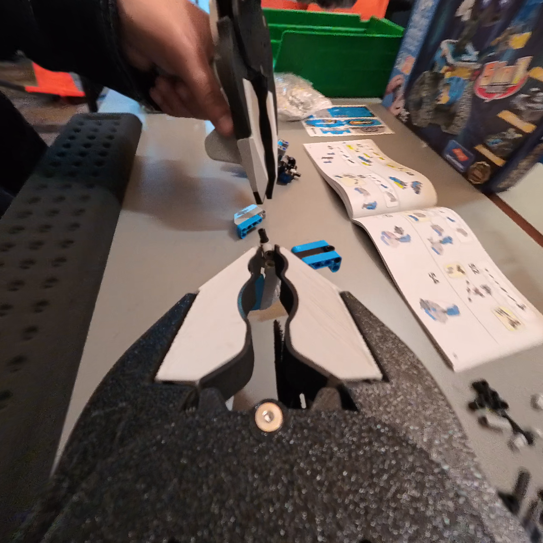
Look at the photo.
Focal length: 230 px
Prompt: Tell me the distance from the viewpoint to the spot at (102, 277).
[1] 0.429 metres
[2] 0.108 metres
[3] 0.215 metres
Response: 3

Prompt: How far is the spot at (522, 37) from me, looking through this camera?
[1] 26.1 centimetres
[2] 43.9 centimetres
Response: 1

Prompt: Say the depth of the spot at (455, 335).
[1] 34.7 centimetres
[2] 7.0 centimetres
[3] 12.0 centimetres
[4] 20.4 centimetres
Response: 4

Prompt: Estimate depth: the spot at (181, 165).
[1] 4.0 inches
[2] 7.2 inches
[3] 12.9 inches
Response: 3

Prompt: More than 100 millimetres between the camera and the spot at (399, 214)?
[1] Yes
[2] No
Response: 1

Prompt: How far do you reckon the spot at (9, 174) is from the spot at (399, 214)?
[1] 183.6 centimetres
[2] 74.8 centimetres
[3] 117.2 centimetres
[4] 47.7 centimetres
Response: 4

